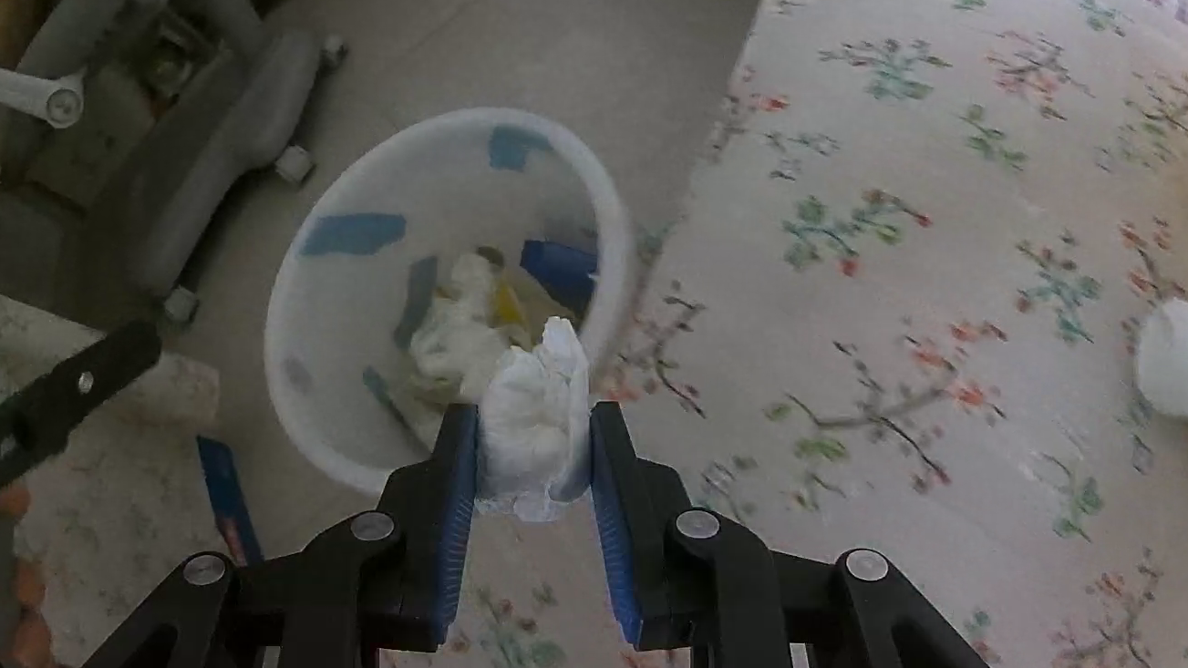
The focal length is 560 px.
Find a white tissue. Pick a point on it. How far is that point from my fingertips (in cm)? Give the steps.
Where the fingertips would meet: pixel (539, 432), depth: about 12.9 cm
White tissue: pixel (538, 395), depth: about 12.1 cm
Forward = object depth - fingertip depth = 12.1 - 12.9 = -0.8 cm
Right of the fingertips: about 0.0 cm
Down from the fingertips: about -1.1 cm
Straight-line distance = sqrt(forward^2 + right^2 + down^2) = sqrt((-0.8)^2 + 0.0^2 + (-1.1)^2) = 1.4 cm
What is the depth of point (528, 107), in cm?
72.0
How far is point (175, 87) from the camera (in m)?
1.261
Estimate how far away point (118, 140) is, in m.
1.226
